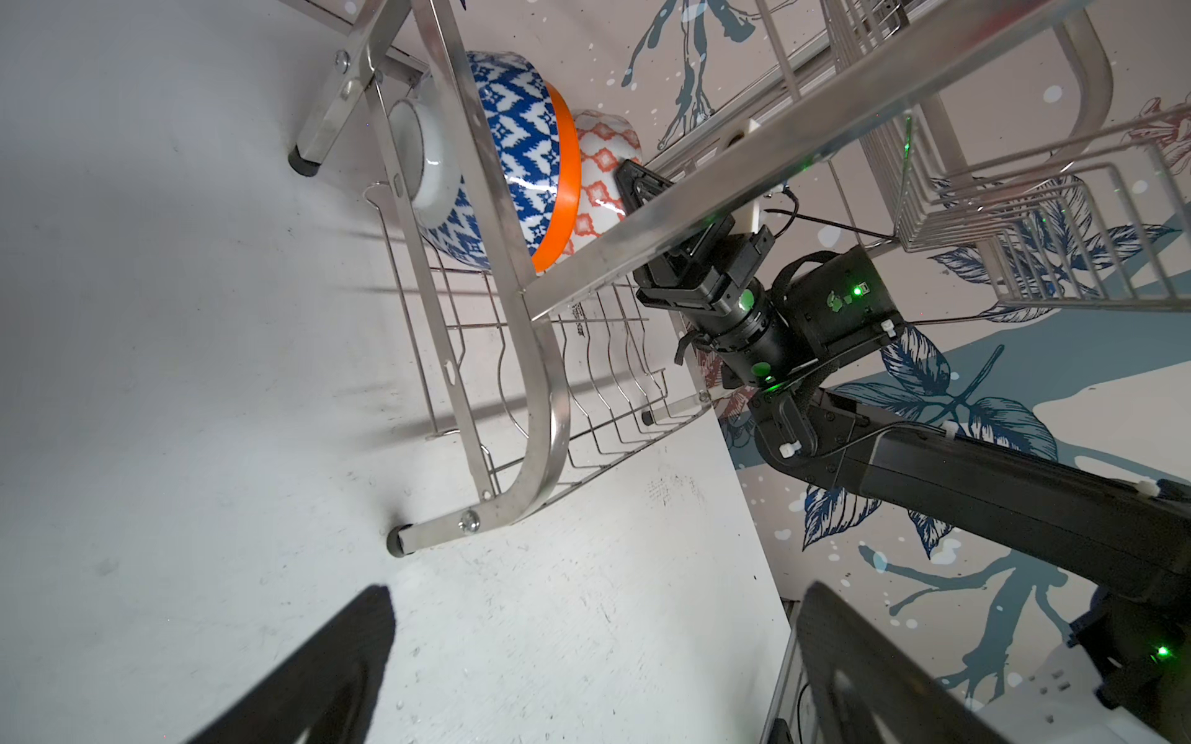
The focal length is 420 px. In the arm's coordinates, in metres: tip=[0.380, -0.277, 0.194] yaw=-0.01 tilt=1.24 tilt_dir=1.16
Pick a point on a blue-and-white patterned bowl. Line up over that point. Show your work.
Blue-and-white patterned bowl: pixel (515, 97)
Where the gripper would land: (291, 637)
Gap right in the picture ≈ -0.026 m (measured in the arm's xy plane; from this camera angle, the point appears right of the landing spot)
Gap up in the picture ≈ 0.205 m
Picture right, in the arm's axes = (cos(yaw), sin(yaw)) = (cos(-0.01), sin(-0.01)) = (1.000, -0.010)
Picture up, in the arm's axes = (-sin(yaw), cos(yaw)) = (0.010, 1.000)
Move = gap right × picture right + gap up × picture up = -0.026 × (1.000, -0.010) + 0.205 × (0.010, 1.000) = (-0.024, 0.205) m
Target = tip + move = (0.380, -0.277) + (-0.024, 0.205) = (0.356, -0.072) m
Length of the move = √((-0.024)² + 0.205²) = 0.206 m
Lined up already (within 0.02 m)? 0.206 ≥ 0.02, so no
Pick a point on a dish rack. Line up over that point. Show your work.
Dish rack: pixel (850, 79)
Where the gripper would land: (291, 637)
Gap right in the picture ≈ -0.007 m (measured in the arm's xy plane; from this camera angle, the point appears right of the landing spot)
Gap up in the picture ≈ 0.093 m
Picture right, in the arm's axes = (cos(yaw), sin(yaw)) = (cos(-0.01), sin(-0.01)) = (1.000, -0.010)
Picture up, in the arm's axes = (-sin(yaw), cos(yaw)) = (0.010, 1.000)
Move = gap right × picture right + gap up × picture up = -0.007 × (1.000, -0.010) + 0.093 × (0.010, 1.000) = (-0.006, 0.093) m
Target = tip + move = (0.380, -0.277) + (-0.006, 0.093) = (0.374, -0.184) m
Length of the move = √((-0.006)² + 0.093²) = 0.093 m
Lined up already (within 0.02 m)? 0.093 ≥ 0.02, so no
